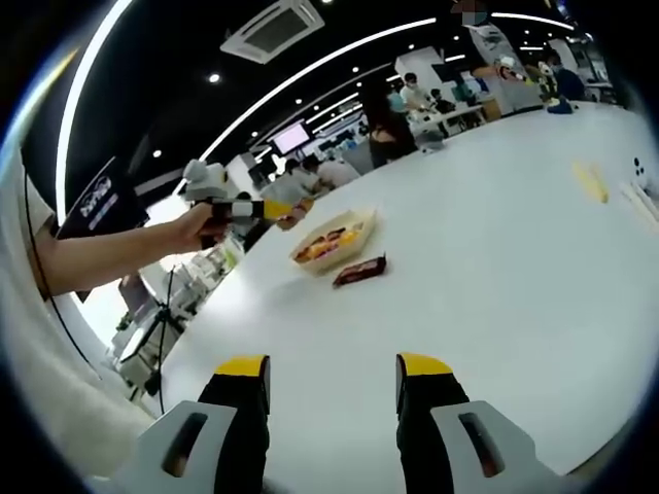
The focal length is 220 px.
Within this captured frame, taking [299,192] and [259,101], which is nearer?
[299,192]

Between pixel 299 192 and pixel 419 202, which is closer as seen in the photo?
pixel 419 202

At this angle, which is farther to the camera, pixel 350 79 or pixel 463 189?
pixel 350 79

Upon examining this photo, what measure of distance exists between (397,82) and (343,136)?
8.239 ft

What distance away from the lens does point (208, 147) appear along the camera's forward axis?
378.0cm

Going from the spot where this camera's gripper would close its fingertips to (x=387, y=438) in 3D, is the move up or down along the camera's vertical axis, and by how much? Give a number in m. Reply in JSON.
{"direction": "down", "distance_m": 0.084}

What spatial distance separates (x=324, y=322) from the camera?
0.936ft

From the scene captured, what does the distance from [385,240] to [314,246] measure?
16.0 cm

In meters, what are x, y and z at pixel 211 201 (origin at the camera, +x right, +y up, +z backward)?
(-0.194, 0.086, -0.302)

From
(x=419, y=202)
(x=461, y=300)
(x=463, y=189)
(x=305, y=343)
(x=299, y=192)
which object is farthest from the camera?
(x=299, y=192)

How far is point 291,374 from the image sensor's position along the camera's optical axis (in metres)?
0.232

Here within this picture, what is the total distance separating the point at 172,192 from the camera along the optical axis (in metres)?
4.257

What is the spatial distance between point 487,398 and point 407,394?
99 millimetres

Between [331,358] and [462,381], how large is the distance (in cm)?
14.3

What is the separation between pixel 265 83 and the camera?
2968mm

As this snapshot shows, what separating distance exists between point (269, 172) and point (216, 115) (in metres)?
1.658

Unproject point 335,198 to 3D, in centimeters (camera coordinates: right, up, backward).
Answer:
(0.9, 25.5, -95.5)

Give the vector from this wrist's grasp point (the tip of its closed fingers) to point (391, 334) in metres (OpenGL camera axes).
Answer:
(0.049, -0.027, -0.081)

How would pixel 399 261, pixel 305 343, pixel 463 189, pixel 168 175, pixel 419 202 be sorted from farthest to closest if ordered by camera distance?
1. pixel 168 175
2. pixel 419 202
3. pixel 463 189
4. pixel 399 261
5. pixel 305 343

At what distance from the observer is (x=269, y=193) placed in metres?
1.997

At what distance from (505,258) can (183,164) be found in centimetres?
550.6

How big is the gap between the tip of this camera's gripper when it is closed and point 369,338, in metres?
0.103

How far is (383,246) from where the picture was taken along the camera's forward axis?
36.9 centimetres

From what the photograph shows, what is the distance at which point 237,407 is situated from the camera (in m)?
0.060

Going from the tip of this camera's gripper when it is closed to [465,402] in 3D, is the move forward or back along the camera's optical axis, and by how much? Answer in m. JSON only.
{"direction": "back", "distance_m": 0.074}

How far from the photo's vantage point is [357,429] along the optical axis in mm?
136

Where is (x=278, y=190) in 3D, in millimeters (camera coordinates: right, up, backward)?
(-523, 615, -1984)
